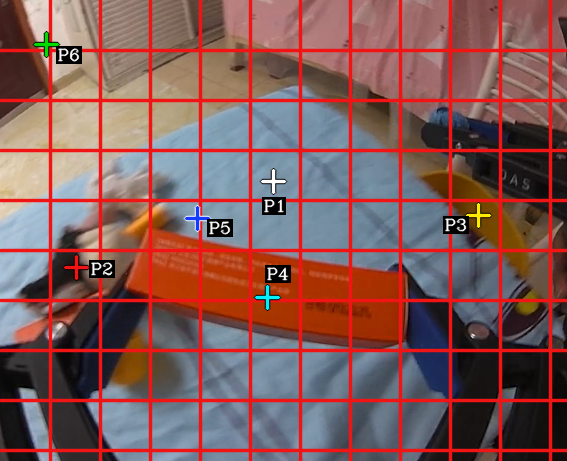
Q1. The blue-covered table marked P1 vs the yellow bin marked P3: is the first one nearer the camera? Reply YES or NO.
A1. YES.

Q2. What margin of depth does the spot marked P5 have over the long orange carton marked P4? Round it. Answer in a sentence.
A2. Behind the long orange carton marked P4, at a greater camera distance, sits the spot marked P5, by 0.15 m.

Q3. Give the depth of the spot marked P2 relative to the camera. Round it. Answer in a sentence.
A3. The distance between the lens and the spot marked P2 is 0.18 m.

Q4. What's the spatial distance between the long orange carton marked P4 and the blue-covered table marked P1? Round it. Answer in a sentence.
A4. A string stretched from the long orange carton marked P4 to the blue-covered table marked P1 would measure 0.18 m.

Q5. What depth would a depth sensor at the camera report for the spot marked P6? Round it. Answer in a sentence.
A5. From the lens, the spot marked P6 is about 1.49 m away.

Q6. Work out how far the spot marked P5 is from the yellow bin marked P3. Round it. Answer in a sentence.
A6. The yellow bin marked P3 lies at a distance from the spot marked P5 of about 0.42 m.

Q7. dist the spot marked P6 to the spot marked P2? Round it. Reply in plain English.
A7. Straight-line distance, the spot marked P6 to the spot marked P2: 2.51 m.

